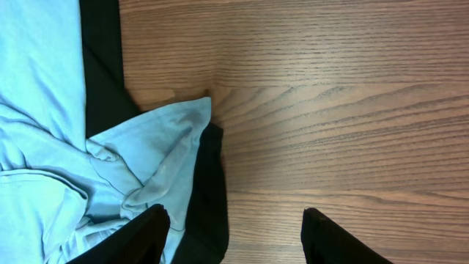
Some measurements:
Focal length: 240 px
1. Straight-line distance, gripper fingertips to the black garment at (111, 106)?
227 millimeters
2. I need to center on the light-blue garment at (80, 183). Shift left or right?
left
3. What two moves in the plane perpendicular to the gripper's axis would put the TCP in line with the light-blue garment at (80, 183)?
183 millimeters to the left, then 106 millimeters down
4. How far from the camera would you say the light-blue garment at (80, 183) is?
281 millimeters
